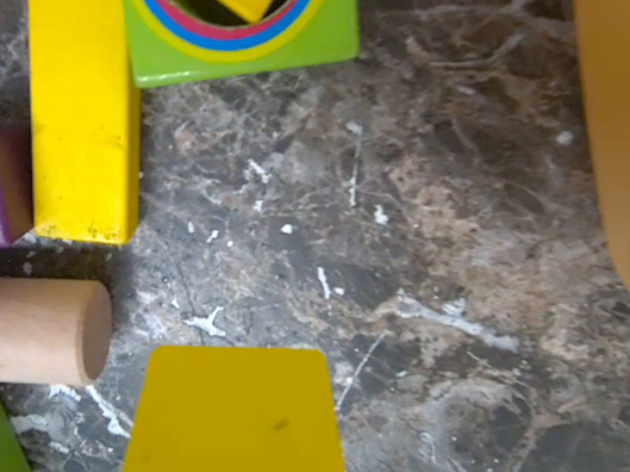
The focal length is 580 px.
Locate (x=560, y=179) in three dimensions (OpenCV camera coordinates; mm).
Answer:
(71, -17, 185)

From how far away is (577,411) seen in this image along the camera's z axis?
0.689 ft

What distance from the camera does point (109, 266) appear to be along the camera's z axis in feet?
0.618

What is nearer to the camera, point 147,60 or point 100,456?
point 147,60

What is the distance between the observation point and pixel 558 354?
0.667 ft

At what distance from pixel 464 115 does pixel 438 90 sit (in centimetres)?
1.1

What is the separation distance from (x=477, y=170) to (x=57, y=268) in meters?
0.139

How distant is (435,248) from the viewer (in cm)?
19.1

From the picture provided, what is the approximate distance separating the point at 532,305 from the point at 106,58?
0.149 metres

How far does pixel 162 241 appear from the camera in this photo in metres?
0.187

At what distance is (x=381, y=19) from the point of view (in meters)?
0.169

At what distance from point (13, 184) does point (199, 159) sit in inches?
2.20

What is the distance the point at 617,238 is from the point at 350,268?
74mm

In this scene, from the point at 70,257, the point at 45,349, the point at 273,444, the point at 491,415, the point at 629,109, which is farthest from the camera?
the point at 491,415

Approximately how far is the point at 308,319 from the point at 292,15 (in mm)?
94

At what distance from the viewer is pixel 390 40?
0.171 metres

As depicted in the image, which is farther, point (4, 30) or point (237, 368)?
point (4, 30)

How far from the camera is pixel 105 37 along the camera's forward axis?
0.152 m

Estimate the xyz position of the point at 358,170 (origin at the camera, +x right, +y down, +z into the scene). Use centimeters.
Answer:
(1.2, -2.0, 18.2)

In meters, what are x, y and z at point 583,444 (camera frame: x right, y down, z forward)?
(0.087, 0.064, 0.214)

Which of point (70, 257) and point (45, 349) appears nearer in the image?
point (45, 349)

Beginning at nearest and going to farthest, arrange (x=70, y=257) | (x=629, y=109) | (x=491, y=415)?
(x=629, y=109) → (x=70, y=257) → (x=491, y=415)

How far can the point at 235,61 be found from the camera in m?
0.143
